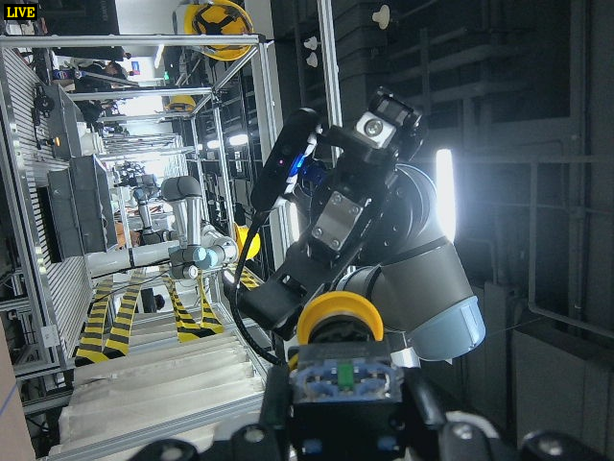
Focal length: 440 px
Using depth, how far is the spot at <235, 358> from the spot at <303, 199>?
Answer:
2.9m
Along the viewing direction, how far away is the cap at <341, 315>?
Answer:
0.2m
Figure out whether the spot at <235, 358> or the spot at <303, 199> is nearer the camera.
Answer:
the spot at <303, 199>
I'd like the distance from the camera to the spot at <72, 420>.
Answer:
2.5m
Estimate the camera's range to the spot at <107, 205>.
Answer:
1.9m
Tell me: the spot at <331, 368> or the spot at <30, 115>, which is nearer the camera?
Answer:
the spot at <331, 368>
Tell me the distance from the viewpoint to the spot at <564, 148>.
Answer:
2.7m
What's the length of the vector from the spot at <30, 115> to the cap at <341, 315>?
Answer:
2.0m
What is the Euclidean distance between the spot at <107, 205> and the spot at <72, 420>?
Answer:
1.3m
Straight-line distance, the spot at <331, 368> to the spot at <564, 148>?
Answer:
3.1m
